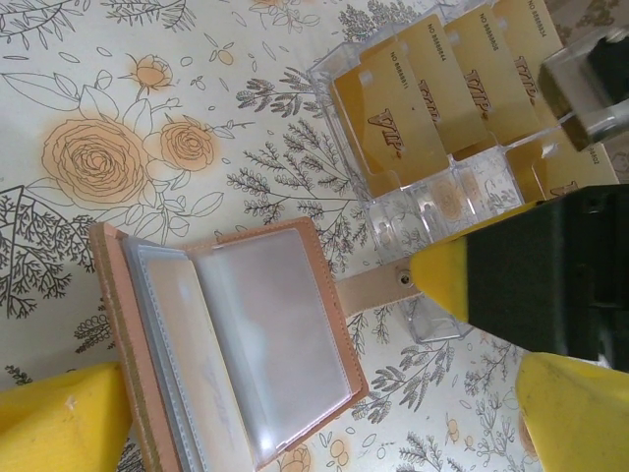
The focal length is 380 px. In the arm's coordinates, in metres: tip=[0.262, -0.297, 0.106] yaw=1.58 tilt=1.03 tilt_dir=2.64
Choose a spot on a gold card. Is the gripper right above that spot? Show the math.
Gold card: at (477, 39)
Spot straight below the gripper: (189, 384)
Error right in the image: about 0.130 m
Error up in the image: about 0.207 m
Image right, in the arm's axes = (cos(yaw), sin(yaw)) = (cos(1.58), sin(1.58)) = (-0.009, 1.000)
Image up, in the arm's axes = (-sin(yaw), cos(yaw)) = (-1.000, -0.009)
Move = error right * image right + error up * image up = 0.130 * (-0.009, 1.000) + 0.207 * (-1.000, -0.009) = (-0.208, 0.128) m
Goal = tip + move = (0.262, -0.297) + (-0.208, 0.128) = (0.054, -0.169) m
Distance to move = sqrt((-0.208)^2 + 0.128^2) = 0.244 m
Lined up (within 0.02 m)? 0.244 >= 0.02, so no
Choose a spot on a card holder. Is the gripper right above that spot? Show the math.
Card holder: at (239, 359)
Spot straight below the gripper: (189, 384)
Error right in the image: about 0.017 m
Error up in the image: about 0.011 m
Image right, in the arm's axes = (cos(yaw), sin(yaw)) = (cos(1.58), sin(1.58)) = (-0.009, 1.000)
Image up, in the arm's axes = (-sin(yaw), cos(yaw)) = (-1.000, -0.009)
Move = error right * image right + error up * image up = 0.017 * (-0.009, 1.000) + 0.011 * (-1.000, -0.009) = (-0.011, 0.017) m
Goal = tip + move = (0.262, -0.297) + (-0.011, 0.017) = (0.251, -0.280) m
Distance to move = sqrt((-0.011)^2 + 0.017^2) = 0.02025 m
Lined up (within 0.02 m)? 0.02025 >= 0.02, so no
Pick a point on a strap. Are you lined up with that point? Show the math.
Strap: at (383, 285)
Spot straight below the gripper: (189, 384)
Error right in the image: about 0.086 m
Error up in the image: about 0.049 m
Image right, in the arm's axes = (cos(yaw), sin(yaw)) = (cos(1.58), sin(1.58)) = (-0.009, 1.000)
Image up, in the arm's axes = (-sin(yaw), cos(yaw)) = (-1.000, -0.009)
Move = error right * image right + error up * image up = 0.086 * (-0.009, 1.000) + 0.049 * (-1.000, -0.009) = (-0.050, 0.086) m
Goal = tip + move = (0.262, -0.297) + (-0.050, 0.086) = (0.212, -0.211) m
Distance to move = sqrt((-0.050)^2 + 0.086^2) = 0.099 m
Lined up (within 0.02 m)? 0.099 >= 0.02, so no
